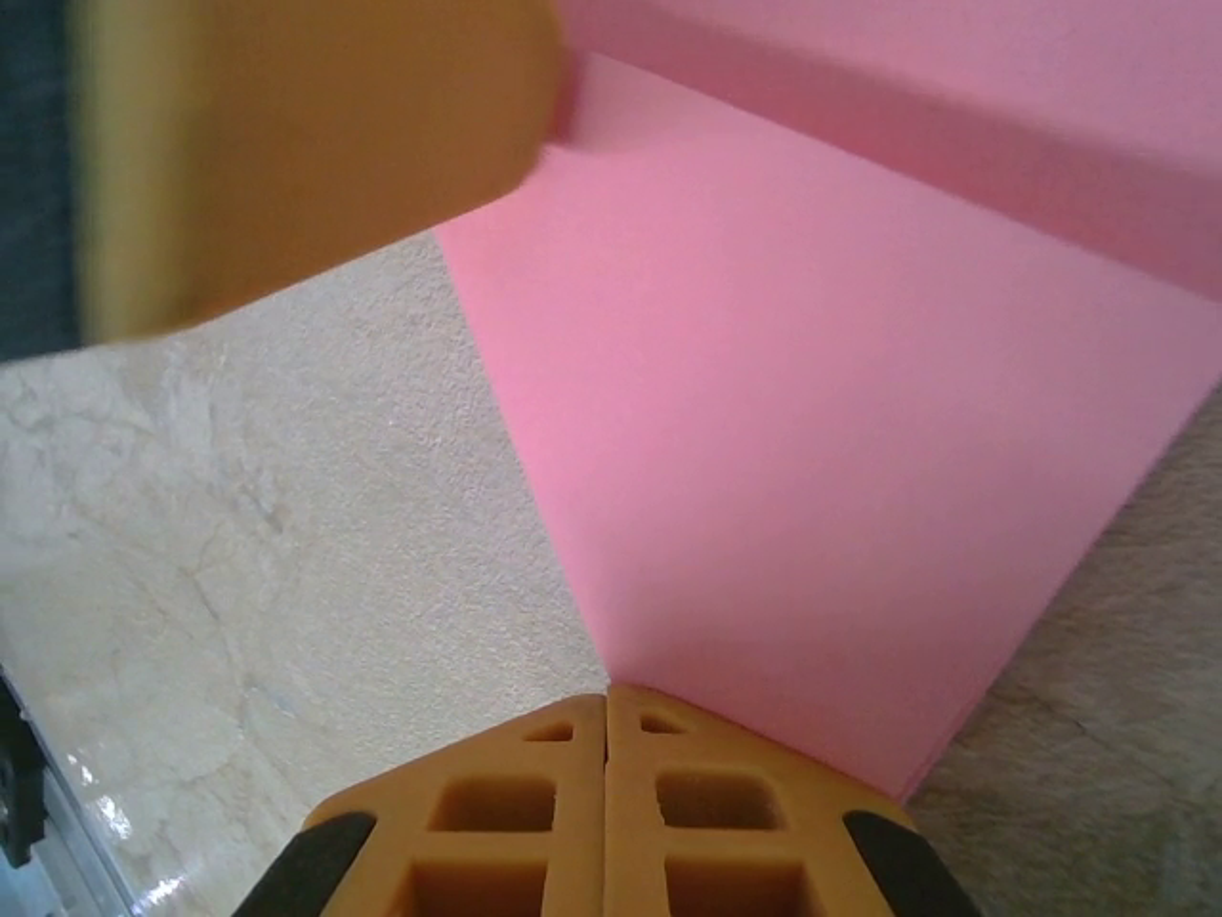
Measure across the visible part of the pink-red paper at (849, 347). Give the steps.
True span ≈ 6.4 cm
Endpoints: (566, 136), (1097, 532)
Apparent span = √((1097 - 566)² + (532 - 136)²) = 662 px
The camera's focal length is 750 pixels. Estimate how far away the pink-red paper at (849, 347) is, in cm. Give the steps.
Distance from the camera = focal length · true span / apparent span = 750 · 6.4 / 662 = 7.3 cm
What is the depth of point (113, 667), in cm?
21.6
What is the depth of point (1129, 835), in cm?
6.2
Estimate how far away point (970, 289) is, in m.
0.061
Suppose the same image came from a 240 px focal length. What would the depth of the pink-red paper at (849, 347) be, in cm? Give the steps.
Distance from the camera = focal length · true span / apparent span = 240 · 6.4 / 662 = 2.3 cm
